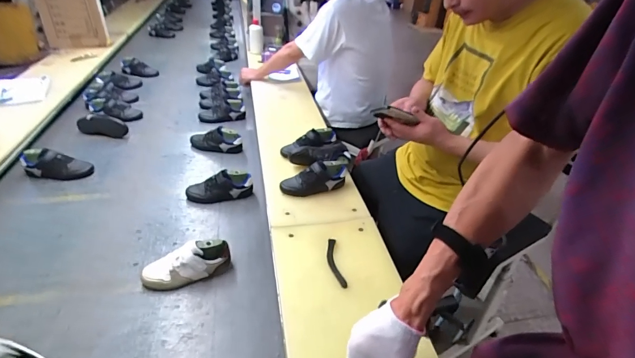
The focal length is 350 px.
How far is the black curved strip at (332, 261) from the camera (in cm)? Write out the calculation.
Opposite edges: (330, 238), (343, 288)
True size parallel to the image plane ≈ 11.7 cm
Size in the image = √((343 - 330)² + (288 - 238)²) = 52 px
Depth = focal length × true size / size in the image = 350 × 11.7 / 52 = 78.7 cm
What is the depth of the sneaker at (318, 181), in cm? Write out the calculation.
Opposite edges: (279, 186), (348, 170)
True size parallel to the image plane ≈ 19.9 cm
Size in the image = √((348 - 279)² + (186 - 170)²) = 71 px
Depth = focal length × true size / size in the image = 350 × 19.9 / 71 = 98.1 cm
